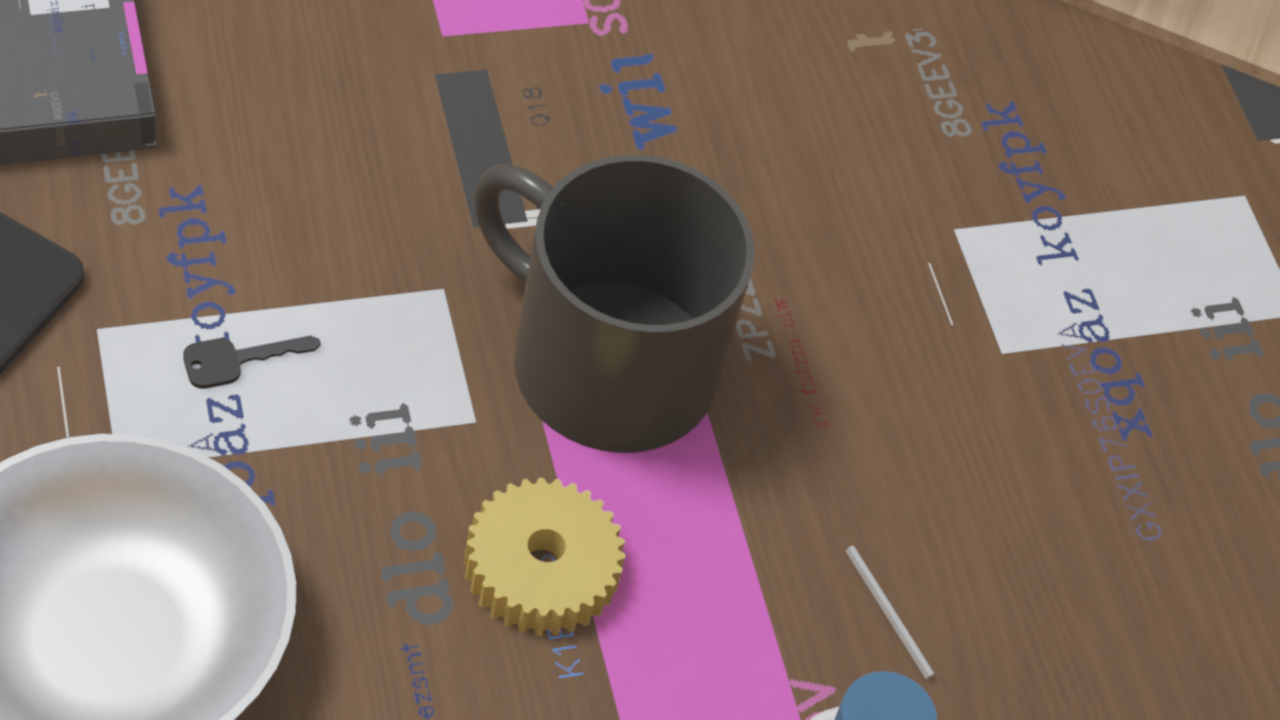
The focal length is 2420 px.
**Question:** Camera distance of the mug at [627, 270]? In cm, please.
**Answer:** 98.6

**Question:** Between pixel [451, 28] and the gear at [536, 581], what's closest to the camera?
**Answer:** gear at [536, 581]

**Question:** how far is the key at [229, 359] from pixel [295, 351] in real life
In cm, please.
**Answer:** 2.6

